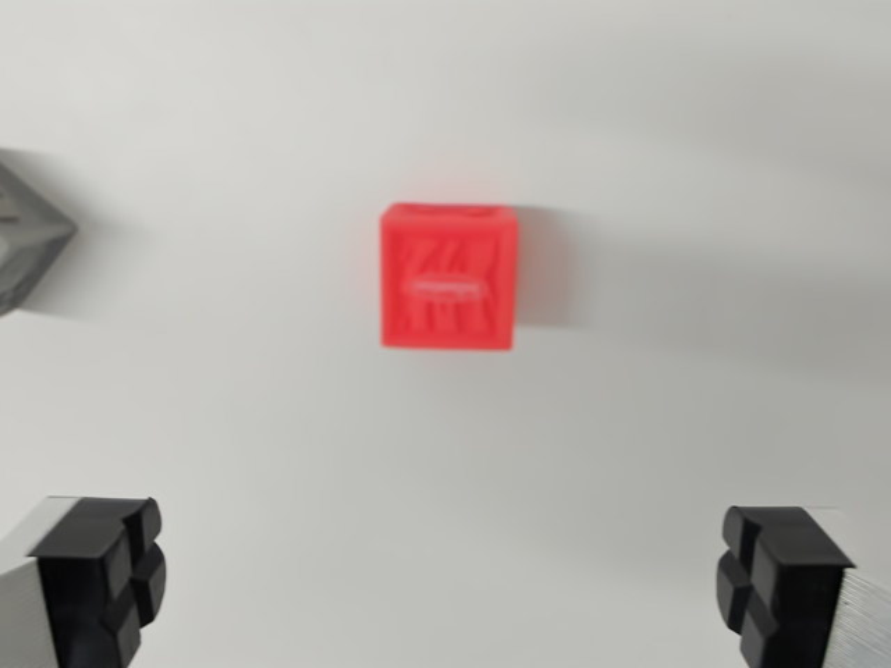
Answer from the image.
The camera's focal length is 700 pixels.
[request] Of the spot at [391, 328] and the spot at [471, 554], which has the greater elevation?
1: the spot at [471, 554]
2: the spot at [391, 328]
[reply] 2
